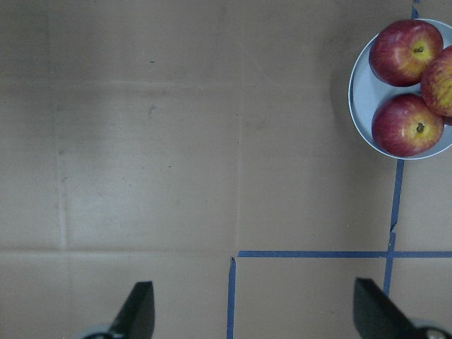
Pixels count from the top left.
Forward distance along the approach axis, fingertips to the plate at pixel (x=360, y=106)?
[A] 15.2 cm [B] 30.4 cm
B
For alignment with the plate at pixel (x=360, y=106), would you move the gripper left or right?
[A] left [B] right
B
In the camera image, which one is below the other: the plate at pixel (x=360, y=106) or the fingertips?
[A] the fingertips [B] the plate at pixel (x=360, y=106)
A
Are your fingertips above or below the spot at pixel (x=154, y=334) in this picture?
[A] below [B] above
B
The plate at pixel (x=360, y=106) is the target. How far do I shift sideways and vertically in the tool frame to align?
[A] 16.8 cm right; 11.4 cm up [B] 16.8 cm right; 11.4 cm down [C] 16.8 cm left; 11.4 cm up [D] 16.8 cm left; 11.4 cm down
A
